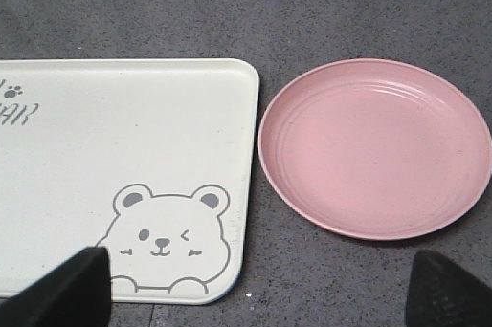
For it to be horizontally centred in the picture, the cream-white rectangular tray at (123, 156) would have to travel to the right.
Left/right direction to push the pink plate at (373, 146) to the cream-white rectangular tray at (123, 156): left.
